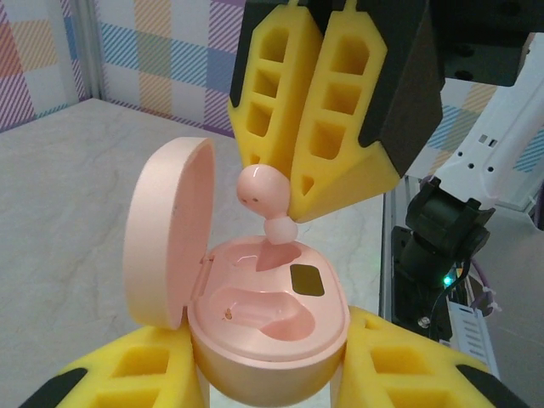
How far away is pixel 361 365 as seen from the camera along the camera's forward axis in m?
0.061

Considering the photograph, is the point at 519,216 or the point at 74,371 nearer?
the point at 74,371

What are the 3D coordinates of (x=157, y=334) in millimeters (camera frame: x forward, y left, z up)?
(71, 23, -28)

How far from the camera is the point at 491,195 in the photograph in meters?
0.348

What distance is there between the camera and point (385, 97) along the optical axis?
0.084 m

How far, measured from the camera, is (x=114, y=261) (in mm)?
414

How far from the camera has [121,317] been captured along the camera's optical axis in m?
0.354

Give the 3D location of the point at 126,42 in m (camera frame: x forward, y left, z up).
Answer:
(0.762, 0.325, 0.374)

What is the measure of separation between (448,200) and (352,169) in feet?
1.112

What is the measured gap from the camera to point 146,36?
29.16 inches

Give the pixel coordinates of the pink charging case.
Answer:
(272, 331)

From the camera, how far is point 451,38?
111mm

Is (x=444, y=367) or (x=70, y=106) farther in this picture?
(x=70, y=106)

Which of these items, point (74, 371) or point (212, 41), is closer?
point (74, 371)

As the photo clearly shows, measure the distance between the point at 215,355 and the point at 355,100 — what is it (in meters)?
0.074

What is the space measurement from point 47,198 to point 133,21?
1.530 ft

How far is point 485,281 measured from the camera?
1.568 feet

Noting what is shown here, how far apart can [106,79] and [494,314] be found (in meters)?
0.927
